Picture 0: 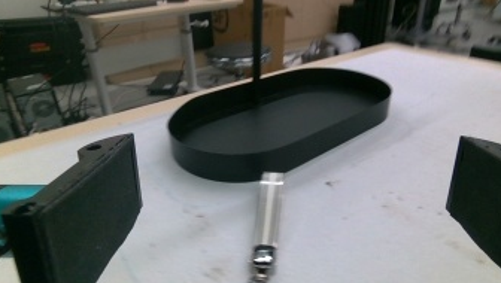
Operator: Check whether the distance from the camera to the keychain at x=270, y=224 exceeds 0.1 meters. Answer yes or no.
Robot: Yes.
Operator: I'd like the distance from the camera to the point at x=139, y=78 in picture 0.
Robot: 2.55 meters.
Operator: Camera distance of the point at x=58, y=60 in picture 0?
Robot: 2.35 meters.
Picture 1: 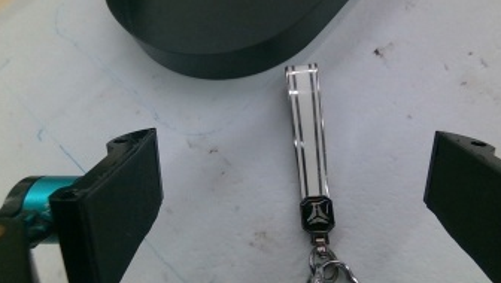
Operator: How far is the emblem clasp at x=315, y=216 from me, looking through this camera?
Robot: 0.16 meters.
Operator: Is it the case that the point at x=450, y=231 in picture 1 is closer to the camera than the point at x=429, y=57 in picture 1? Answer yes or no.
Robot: Yes.
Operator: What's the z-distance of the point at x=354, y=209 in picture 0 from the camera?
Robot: 0.26 meters.
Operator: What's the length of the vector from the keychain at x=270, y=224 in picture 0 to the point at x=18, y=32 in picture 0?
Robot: 2.60 meters.
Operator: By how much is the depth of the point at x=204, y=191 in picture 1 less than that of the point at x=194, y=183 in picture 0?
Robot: 0.11 meters.
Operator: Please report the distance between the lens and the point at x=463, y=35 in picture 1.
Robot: 0.19 meters.
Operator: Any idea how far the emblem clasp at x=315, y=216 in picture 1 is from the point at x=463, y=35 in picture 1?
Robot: 0.14 meters.
